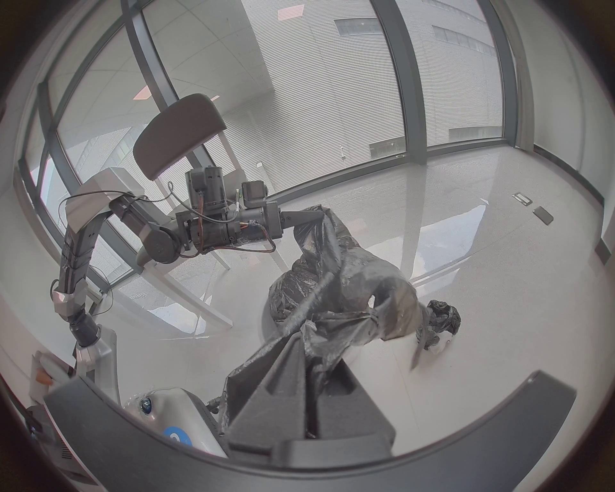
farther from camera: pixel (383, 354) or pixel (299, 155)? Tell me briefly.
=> That's pixel (299, 155).
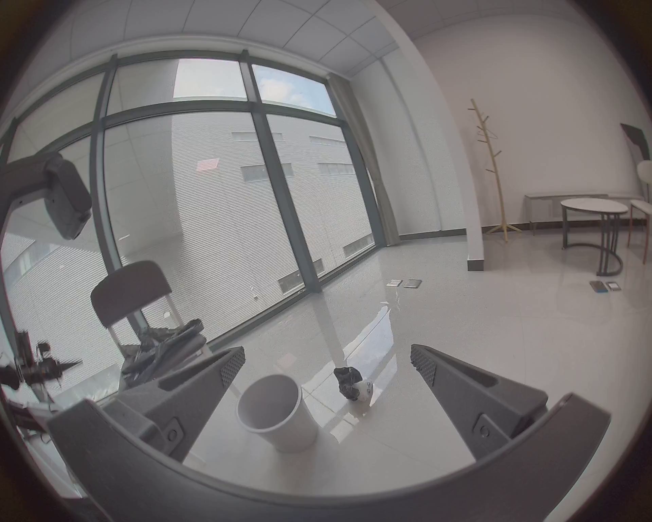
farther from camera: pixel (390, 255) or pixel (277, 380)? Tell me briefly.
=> That's pixel (390, 255).
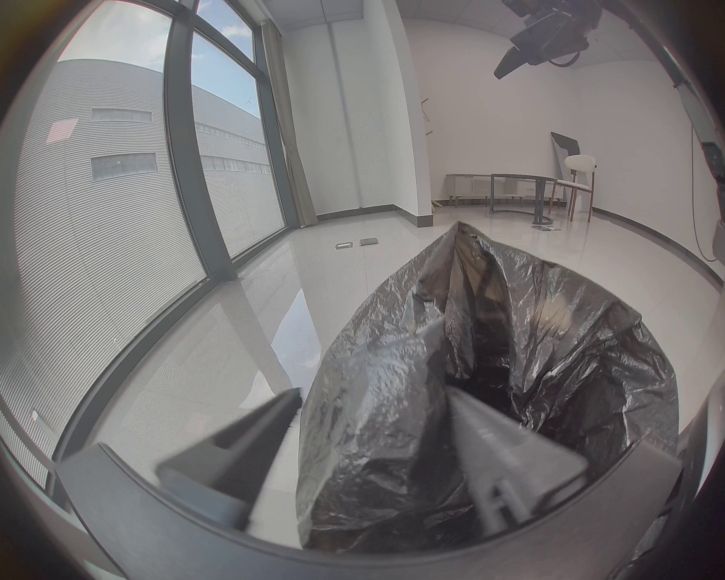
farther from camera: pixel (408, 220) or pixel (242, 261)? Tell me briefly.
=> That's pixel (408, 220).
